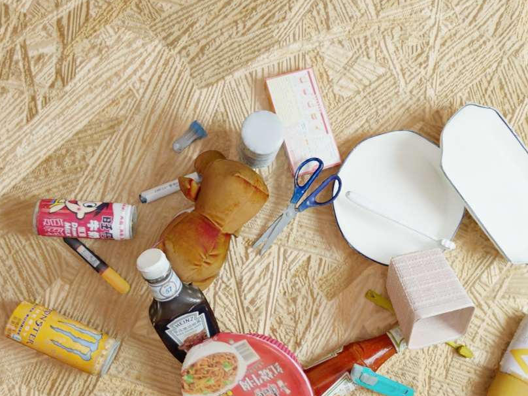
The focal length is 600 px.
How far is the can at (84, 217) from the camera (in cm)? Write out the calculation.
Edges: (33, 217), (136, 223)
Actual span parallel to the image plane ≈ 14.7 cm
Apparent span = √((136 - 33)² + (223 - 217)²) = 103 px
Depth = focal length × actual span / apparent span = 600 × 14.7 / 103 = 85.6 cm
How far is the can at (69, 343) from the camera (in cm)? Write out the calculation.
Edges: (11, 315), (112, 360)
Actual span parallel to the image plane ≈ 15.5 cm
Apparent span = √((112 - 11)² + (360 - 315)²) = 111 px
Depth = focal length × actual span / apparent span = 600 × 15.5 / 111 = 83.8 cm
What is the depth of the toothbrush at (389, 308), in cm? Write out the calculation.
Edges: (366, 292), (473, 356)
Actual span parallel to the image plane ≈ 19.1 cm
Apparent span = √((473 - 366)² + (356 - 292)²) = 125 px
Depth = focal length × actual span / apparent span = 600 × 19.1 / 125 = 91.7 cm
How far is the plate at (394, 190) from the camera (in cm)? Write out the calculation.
Edges: (387, 132), (387, 264)
Actual span parallel to the image plane ≈ 20.1 cm
Apparent span = 264 - 132 = 132 px
Depth = focal length × actual span / apparent span = 600 × 20.1 / 132 = 91.4 cm
